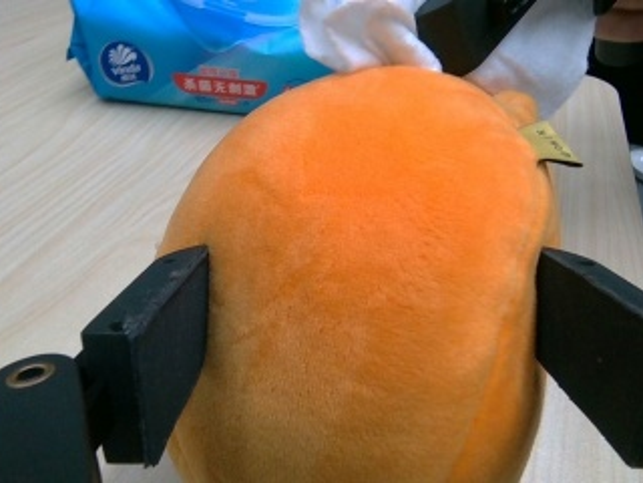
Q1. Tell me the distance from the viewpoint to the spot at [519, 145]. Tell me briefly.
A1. 8.8 cm, roughly.

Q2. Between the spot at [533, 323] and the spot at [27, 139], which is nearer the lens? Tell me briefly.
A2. The spot at [533, 323], by the look of it.

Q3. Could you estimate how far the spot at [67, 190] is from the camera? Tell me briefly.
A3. 24.4 cm or so.

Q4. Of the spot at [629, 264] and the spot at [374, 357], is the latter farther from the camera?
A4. No.

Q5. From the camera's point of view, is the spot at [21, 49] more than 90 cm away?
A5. No.

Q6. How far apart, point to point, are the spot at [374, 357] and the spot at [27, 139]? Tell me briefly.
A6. Around 29.1 cm.

